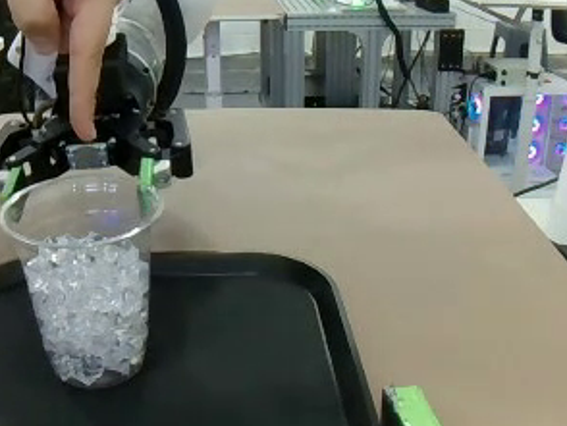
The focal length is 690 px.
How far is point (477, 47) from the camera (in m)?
3.05
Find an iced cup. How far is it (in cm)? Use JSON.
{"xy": [89, 241], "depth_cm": 36.2}
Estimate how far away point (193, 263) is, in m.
0.52
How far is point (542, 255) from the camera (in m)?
0.53
